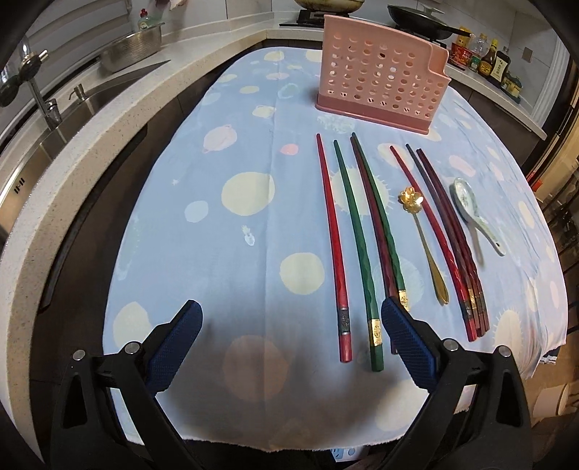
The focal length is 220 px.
**How far is point (230, 211) from where the picture was taken? Give it in centimeters. Tell me briefly.**
Somewhere near 19.2 centimetres.

**Assess if point (207, 358) is at a larger distance from the camera than point (471, 271). (yes/no)**
No

**How do point (234, 55) and point (267, 297) compare, which is closer to the camera? Answer in a sentence.**
Point (267, 297) is closer to the camera.

**How far is point (468, 286) from where the picture was taken? Give it in centimeters. Tell me briefly.**
Looks like 15.4 centimetres.

**If I drew a straight line from point (234, 55) to point (468, 286), how long would it be? Give it in centimeters. Answer in a sentence.**
It comes to 64.2 centimetres.

